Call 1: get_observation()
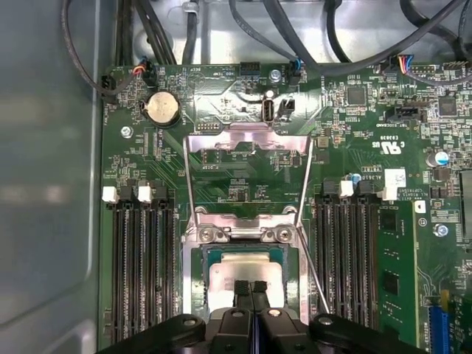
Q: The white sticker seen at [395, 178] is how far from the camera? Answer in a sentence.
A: The camera is 0.181 m from the white sticker seen at [395, 178].
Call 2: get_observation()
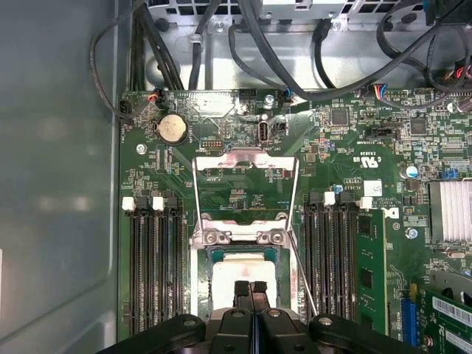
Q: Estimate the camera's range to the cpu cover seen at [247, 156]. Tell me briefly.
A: Depth: 0.206 m.
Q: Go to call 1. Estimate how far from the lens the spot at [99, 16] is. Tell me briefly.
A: About 0.186 m.
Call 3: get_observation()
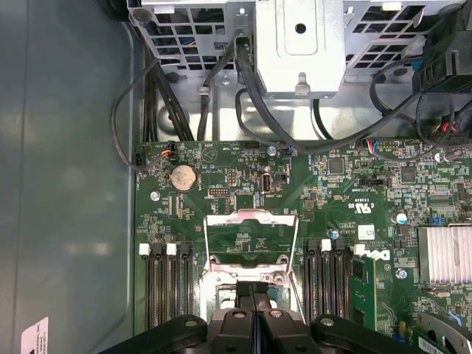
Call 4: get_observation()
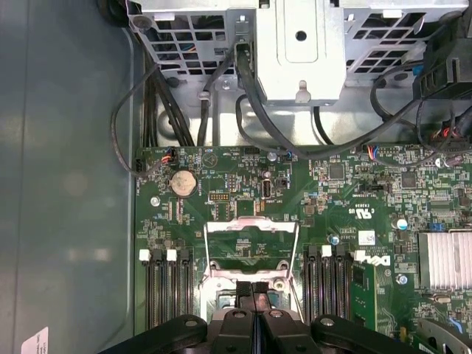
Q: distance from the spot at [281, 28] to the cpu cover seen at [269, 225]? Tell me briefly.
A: Around 0.140 m.
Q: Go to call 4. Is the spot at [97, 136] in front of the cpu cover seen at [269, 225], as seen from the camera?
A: Yes.
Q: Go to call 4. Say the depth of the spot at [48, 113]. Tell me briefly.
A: Roughly 0.133 m.
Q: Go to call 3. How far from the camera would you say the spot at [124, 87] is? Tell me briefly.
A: Roughly 0.222 m from the viewpoint.
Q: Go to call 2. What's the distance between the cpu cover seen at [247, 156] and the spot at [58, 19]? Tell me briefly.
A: 0.131 m or so.
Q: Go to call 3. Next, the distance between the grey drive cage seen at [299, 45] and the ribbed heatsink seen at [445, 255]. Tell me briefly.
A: Estimated: 0.190 m.
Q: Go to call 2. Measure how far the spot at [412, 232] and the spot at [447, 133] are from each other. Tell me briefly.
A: Roughly 0.079 m.
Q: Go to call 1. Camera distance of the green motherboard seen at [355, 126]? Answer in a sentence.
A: It's roughly 0.184 m from the lens.
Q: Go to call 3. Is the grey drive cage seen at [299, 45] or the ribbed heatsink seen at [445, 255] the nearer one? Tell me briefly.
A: Going with the grey drive cage.
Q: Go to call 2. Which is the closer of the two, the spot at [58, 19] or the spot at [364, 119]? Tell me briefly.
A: The spot at [58, 19], by the look of it.
